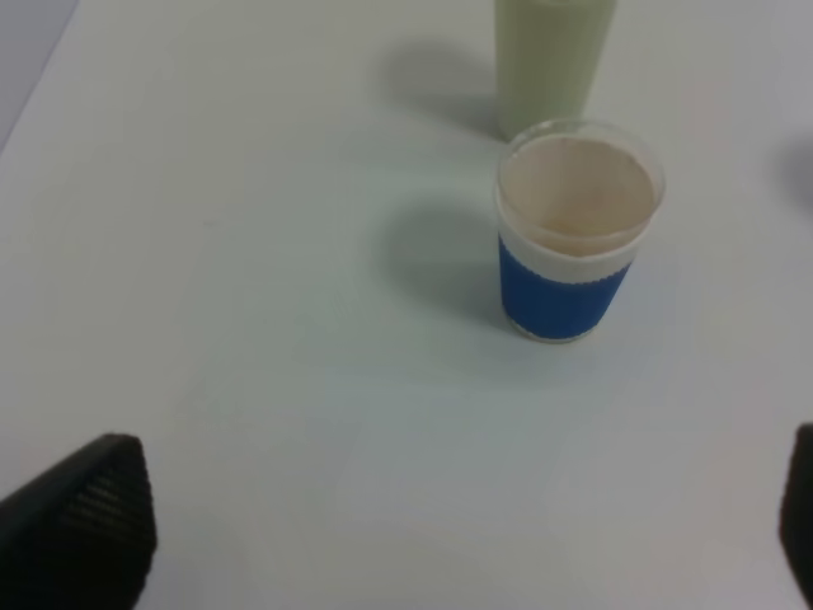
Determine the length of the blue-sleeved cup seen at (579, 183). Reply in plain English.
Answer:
Roughly 0.112 metres.
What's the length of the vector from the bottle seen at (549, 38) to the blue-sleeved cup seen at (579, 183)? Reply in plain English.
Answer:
I get 0.088 metres.
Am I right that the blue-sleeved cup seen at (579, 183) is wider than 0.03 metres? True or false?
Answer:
True.
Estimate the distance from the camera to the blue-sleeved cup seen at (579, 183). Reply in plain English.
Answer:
About 0.378 metres.
